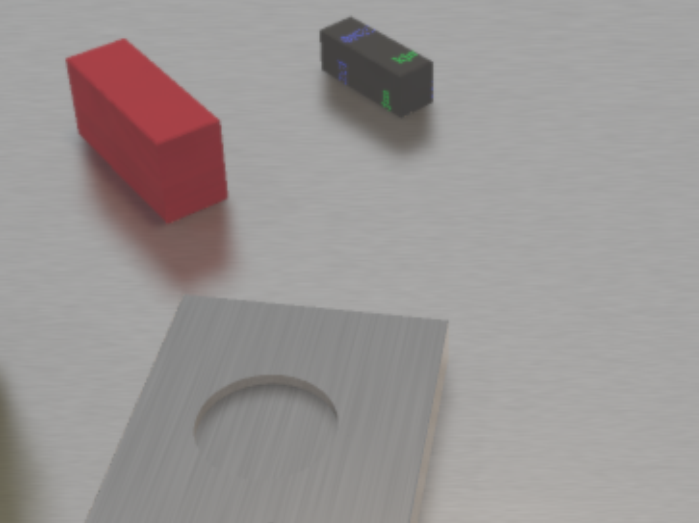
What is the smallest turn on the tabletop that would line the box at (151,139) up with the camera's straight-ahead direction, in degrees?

33 deg

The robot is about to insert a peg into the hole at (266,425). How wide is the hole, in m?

0.049 metres

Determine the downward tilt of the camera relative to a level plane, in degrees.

39 deg

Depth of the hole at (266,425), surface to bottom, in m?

0.004 metres

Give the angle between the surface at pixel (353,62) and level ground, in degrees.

89 deg

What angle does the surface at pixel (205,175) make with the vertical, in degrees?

0 deg

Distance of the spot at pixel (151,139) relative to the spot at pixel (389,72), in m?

0.128 metres

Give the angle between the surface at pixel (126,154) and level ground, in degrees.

90 deg

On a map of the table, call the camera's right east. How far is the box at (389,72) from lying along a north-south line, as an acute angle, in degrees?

38 deg

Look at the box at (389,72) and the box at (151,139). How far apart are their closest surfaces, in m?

0.091 metres

